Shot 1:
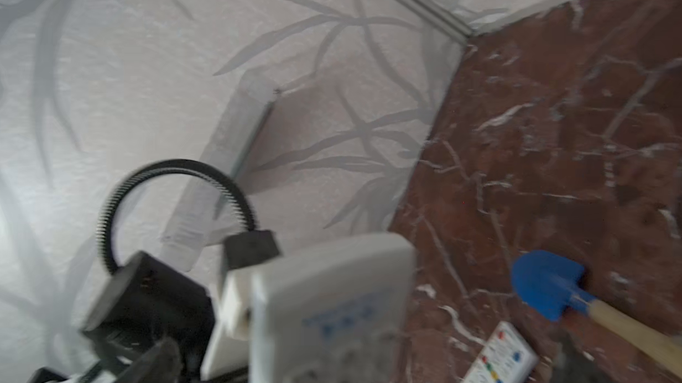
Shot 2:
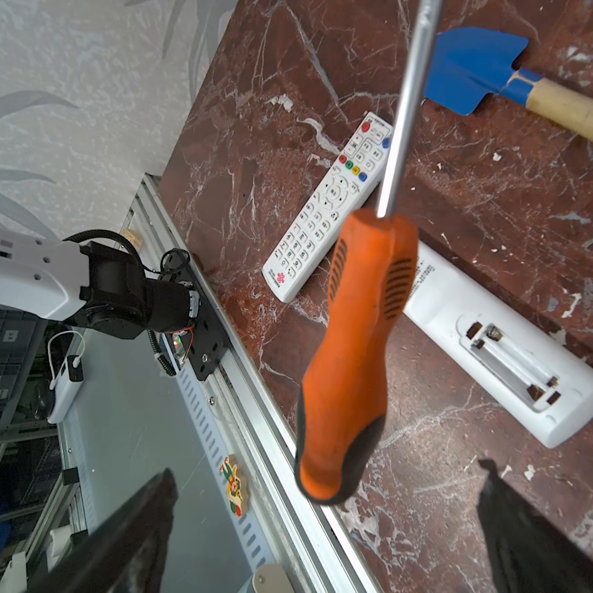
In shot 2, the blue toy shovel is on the right.
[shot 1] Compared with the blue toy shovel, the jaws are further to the left in the image.
